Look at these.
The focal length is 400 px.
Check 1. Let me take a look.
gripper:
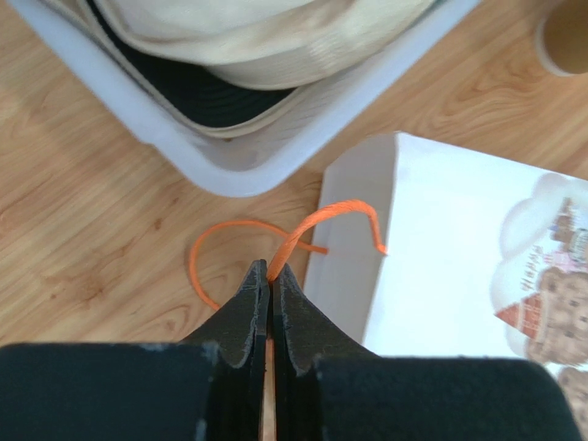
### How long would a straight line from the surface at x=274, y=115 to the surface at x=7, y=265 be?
224 millimetres

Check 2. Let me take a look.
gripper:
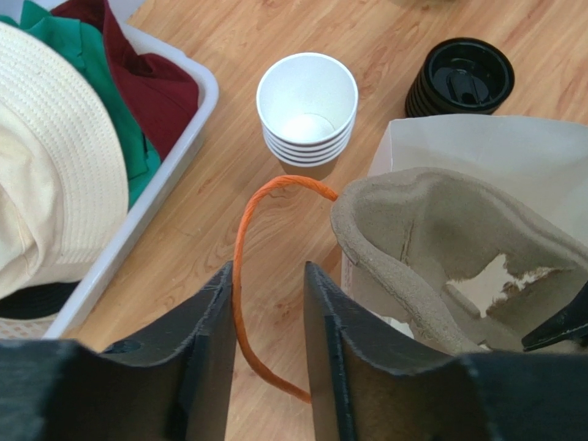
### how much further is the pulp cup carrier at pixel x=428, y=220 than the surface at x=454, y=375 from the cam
157 millimetres

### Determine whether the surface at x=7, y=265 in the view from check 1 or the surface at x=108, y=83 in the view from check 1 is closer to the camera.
the surface at x=108, y=83 in the view from check 1

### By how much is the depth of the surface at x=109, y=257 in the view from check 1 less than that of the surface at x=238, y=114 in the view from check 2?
218 millimetres

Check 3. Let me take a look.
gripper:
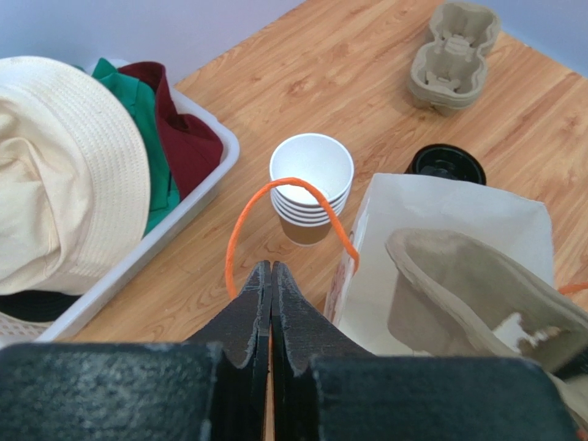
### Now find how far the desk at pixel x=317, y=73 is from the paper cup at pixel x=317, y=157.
309 millimetres

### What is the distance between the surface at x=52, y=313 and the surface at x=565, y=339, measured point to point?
495 millimetres

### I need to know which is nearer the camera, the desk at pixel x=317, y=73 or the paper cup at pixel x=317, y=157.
the paper cup

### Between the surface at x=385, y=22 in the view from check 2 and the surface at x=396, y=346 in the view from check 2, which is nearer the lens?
the surface at x=396, y=346 in the view from check 2

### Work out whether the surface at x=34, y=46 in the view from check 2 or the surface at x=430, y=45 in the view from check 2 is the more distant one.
the surface at x=430, y=45 in the view from check 2

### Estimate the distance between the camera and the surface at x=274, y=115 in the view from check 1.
295 millimetres

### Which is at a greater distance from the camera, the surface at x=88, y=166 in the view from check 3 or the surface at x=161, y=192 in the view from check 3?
the surface at x=161, y=192 in the view from check 3

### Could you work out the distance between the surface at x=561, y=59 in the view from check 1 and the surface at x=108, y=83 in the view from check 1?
377 millimetres

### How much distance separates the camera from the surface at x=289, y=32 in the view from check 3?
727 millimetres

